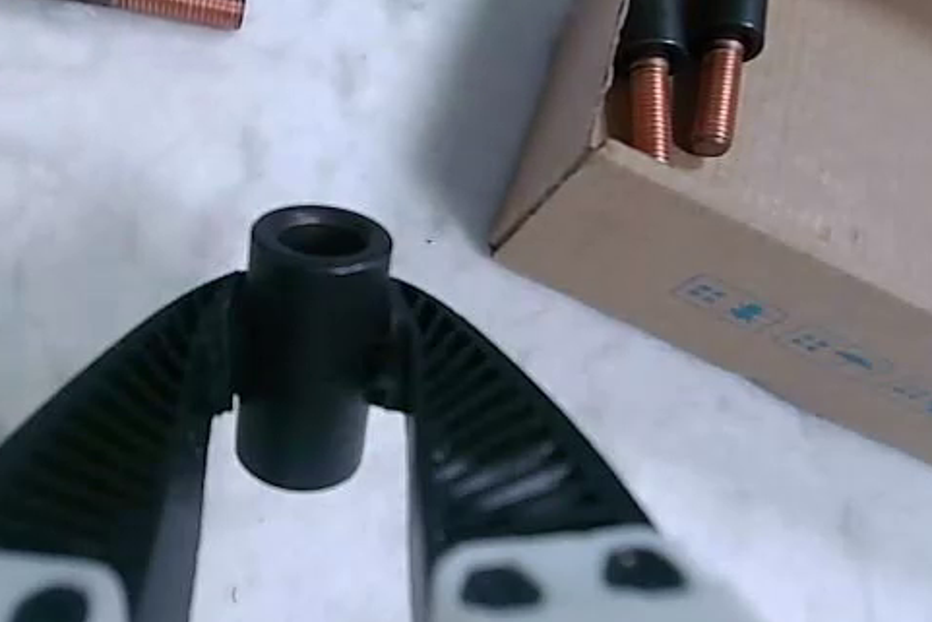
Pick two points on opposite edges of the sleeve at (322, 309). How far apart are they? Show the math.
Real size ≈ 4.1 cm
Edges: (322, 206), (322, 489)
Apparent size = 489 - 206 = 283 px
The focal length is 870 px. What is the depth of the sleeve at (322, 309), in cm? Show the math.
Distance = focal length × real size / apparent size = 870 × 4.1 / 283 = 12.6 cm
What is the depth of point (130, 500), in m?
0.086
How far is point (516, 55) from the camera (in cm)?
22.3
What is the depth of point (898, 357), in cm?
15.8
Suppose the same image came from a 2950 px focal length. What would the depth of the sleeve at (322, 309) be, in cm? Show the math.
Distance = focal length × real size / apparent size = 2950 × 4.1 / 283 = 42.7 cm
